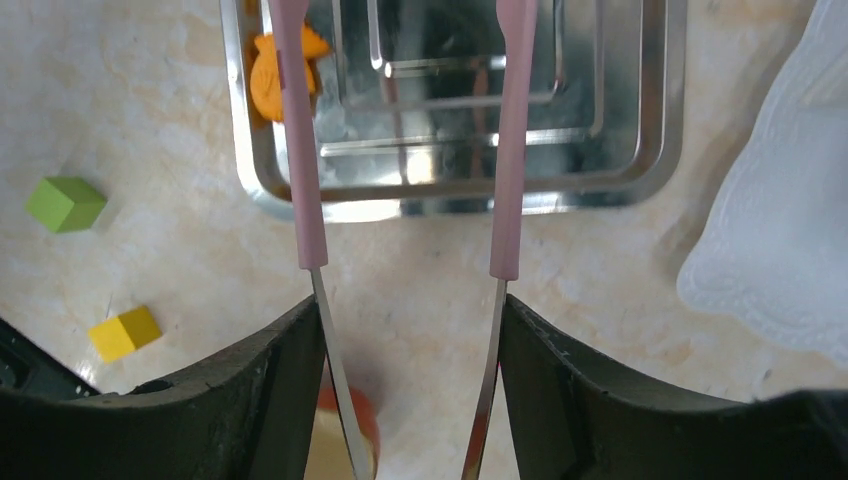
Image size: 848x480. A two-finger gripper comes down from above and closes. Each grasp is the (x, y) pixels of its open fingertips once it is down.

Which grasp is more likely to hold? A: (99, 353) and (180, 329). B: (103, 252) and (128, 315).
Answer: A

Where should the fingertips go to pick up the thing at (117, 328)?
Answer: [[112, 293], [155, 364]]

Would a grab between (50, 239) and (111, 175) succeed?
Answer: Yes

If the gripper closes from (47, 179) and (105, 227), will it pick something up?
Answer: Yes

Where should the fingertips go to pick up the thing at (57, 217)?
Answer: [[51, 243], [108, 166]]

